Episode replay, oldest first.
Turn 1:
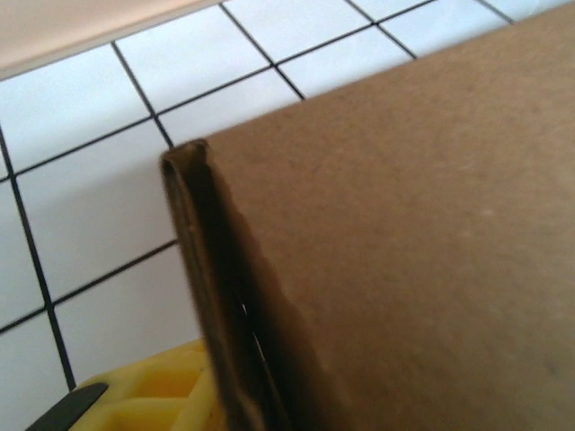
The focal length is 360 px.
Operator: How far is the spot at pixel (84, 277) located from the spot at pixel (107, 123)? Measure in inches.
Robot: 4.5in.
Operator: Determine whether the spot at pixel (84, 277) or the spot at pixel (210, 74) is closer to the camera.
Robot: The spot at pixel (84, 277).
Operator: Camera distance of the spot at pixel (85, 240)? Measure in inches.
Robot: 8.2in.
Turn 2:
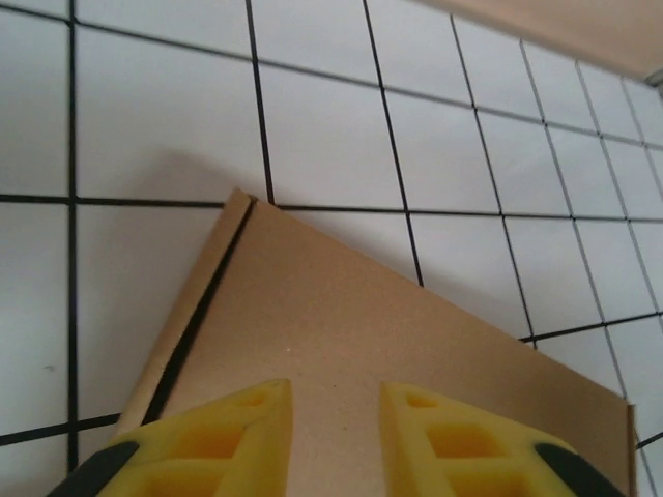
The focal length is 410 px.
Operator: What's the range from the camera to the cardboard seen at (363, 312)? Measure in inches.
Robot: 8.8in.
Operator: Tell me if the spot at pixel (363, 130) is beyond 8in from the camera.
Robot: Yes.
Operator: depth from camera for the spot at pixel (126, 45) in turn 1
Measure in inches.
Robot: 11.5in.
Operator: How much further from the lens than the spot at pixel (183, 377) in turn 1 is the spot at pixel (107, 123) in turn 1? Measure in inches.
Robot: 7.1in.
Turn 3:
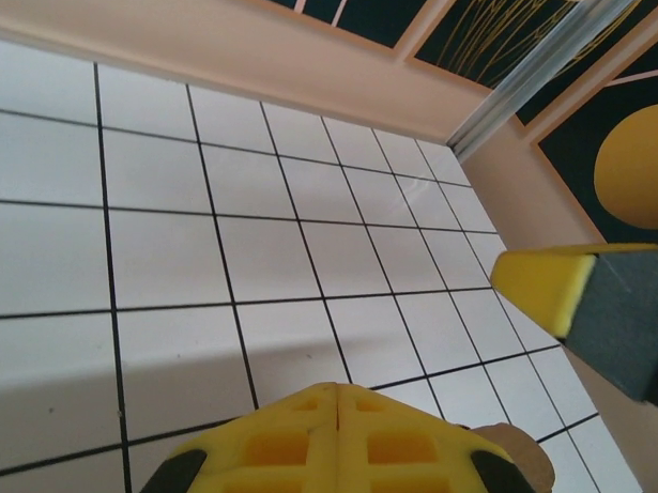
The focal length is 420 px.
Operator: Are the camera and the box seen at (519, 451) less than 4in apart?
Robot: No.
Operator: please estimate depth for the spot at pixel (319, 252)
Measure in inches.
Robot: 18.7in.
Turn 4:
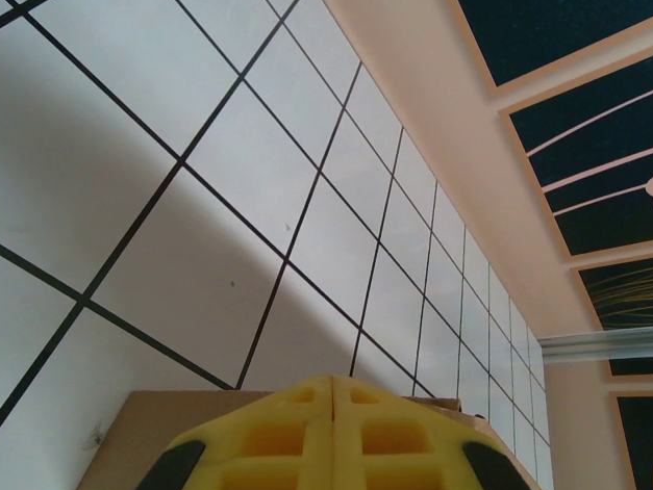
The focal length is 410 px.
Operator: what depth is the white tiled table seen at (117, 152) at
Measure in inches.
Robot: 8.5in.
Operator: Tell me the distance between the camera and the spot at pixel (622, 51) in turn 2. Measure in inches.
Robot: 21.0in.
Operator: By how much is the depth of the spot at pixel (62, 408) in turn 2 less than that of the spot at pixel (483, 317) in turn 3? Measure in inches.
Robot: 15.7in.
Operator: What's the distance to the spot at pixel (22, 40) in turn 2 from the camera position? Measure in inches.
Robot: 7.8in.
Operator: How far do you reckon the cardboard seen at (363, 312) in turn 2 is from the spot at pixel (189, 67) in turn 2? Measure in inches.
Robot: 6.8in.
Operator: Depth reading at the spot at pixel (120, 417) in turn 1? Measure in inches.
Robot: 2.2in.
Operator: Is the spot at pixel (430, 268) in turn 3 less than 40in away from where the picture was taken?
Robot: Yes.
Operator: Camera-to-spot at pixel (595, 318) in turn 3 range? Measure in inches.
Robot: 6.0in.
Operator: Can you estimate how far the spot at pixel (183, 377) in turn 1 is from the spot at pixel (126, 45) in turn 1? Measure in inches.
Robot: 11.9in.
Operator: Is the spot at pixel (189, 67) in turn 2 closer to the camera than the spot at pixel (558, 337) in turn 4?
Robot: Yes.
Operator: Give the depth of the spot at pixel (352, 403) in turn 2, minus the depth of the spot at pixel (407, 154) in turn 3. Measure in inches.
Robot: -19.4in.
